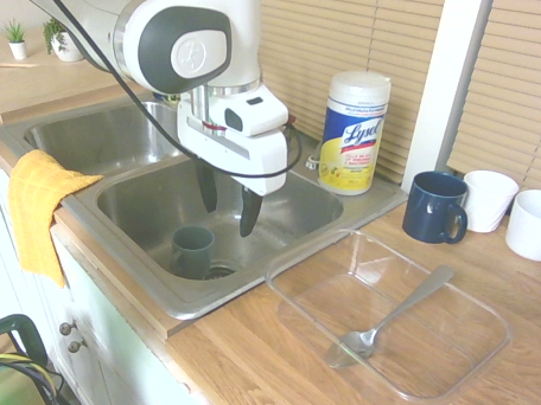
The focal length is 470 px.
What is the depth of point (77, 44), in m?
0.532
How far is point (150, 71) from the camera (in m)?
0.459
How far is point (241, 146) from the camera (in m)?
0.576
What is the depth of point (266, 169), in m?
0.551
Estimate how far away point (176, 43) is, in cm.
44.6
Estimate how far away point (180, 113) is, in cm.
66.1
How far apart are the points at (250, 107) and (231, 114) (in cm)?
2.4
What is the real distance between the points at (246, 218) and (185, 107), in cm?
17.5
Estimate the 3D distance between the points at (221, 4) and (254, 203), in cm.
24.8
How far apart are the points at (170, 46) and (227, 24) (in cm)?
7.1
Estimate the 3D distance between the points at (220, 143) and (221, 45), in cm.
15.0
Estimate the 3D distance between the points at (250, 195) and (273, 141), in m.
0.091
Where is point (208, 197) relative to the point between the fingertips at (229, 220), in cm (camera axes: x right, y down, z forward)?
-3.2, -3.6, 0.6
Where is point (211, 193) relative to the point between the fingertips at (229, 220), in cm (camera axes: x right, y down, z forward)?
-2.7, -4.2, 0.7
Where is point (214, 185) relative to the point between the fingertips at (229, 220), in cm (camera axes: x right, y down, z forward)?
-2.3, -5.4, 0.2
